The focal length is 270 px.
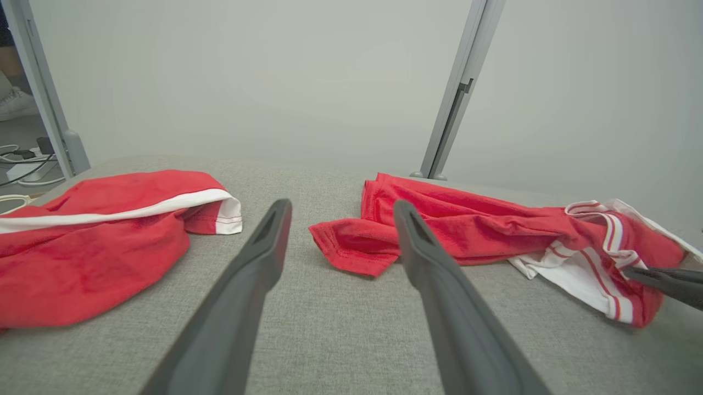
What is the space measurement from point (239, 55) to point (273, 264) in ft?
2.173

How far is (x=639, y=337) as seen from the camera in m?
0.222

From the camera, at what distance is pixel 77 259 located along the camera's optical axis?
7.53 inches

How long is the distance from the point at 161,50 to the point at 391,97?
1.771 feet

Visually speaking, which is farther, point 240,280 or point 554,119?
point 554,119

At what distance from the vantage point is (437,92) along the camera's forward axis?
2.123 feet

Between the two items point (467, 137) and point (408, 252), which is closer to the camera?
point (408, 252)

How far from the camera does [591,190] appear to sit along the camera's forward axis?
2.572 feet

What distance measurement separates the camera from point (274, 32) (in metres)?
0.584

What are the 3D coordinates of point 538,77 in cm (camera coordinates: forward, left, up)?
(62.6, -44.9, 27.1)

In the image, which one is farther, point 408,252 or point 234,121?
point 234,121

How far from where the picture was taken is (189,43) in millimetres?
594

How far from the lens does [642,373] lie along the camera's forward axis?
0.642ft

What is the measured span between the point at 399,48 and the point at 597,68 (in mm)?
476

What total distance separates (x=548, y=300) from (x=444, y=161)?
21.18 inches

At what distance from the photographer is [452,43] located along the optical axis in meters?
0.592

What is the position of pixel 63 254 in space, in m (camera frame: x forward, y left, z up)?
(0.192, 0.212, -0.048)
